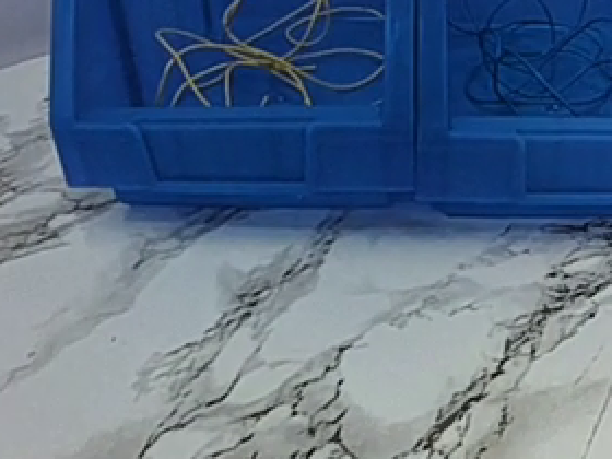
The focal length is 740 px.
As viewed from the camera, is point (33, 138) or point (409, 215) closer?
point (409, 215)

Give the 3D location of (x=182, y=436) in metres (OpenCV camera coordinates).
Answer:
(-0.043, 0.071, 0.245)

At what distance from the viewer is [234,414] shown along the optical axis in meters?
0.250

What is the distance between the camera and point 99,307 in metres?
0.296

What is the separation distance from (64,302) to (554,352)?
0.196 meters

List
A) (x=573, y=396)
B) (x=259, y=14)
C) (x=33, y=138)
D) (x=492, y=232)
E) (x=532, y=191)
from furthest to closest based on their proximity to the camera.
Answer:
(x=259, y=14), (x=33, y=138), (x=492, y=232), (x=532, y=191), (x=573, y=396)

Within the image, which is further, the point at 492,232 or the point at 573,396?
the point at 492,232

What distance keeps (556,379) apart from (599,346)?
24 millimetres

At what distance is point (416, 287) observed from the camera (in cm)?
29.2

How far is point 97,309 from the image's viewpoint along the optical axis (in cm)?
29.5

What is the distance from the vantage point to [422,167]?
28.5cm

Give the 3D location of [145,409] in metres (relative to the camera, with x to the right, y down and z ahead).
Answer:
(-0.057, 0.064, 0.254)

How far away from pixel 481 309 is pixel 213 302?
0.346ft

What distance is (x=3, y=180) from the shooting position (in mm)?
375

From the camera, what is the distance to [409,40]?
0.270m

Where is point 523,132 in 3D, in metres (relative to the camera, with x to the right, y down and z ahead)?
(0.083, -0.037, 0.273)

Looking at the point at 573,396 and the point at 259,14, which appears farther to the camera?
the point at 259,14

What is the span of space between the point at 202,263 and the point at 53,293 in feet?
0.216

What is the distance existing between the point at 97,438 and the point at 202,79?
23.4cm

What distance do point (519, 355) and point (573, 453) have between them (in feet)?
0.151

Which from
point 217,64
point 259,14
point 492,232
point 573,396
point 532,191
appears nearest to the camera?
point 573,396

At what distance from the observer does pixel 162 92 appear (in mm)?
370

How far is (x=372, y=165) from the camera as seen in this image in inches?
11.36
